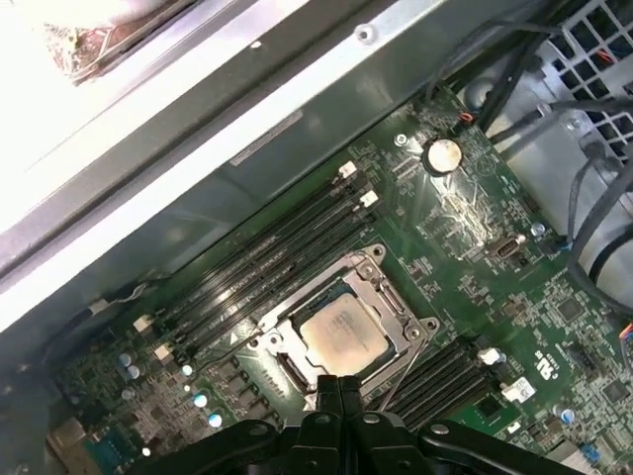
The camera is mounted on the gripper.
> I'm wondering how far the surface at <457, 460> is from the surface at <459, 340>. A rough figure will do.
Measured point to point, the surface at <459, 340> and the surface at <457, 460> are 146 mm apart.
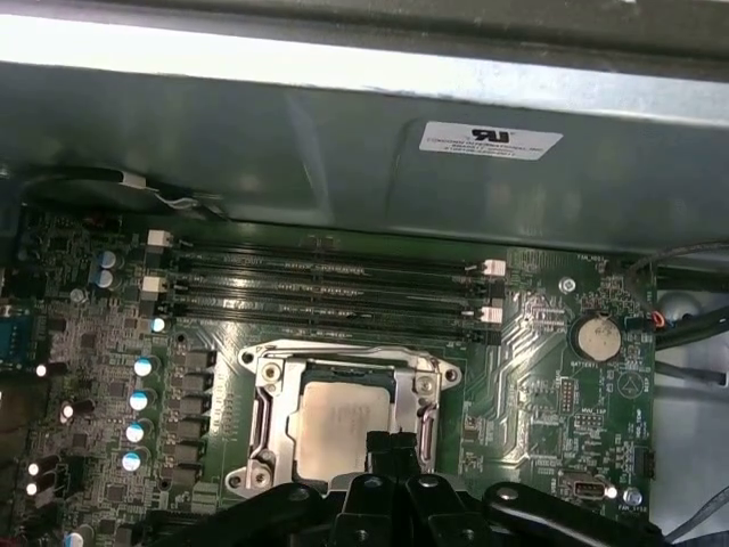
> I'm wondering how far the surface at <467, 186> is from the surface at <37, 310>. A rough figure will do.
Measured point to point, the surface at <37, 310> and the surface at <467, 186> are 201 mm apart.
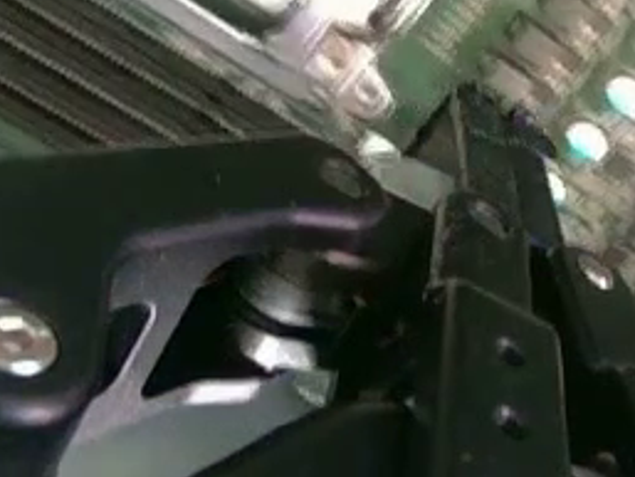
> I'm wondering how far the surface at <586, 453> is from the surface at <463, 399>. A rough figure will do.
Measured point to point, the surface at <463, 399> and the surface at <586, 453> are 24 mm apart.
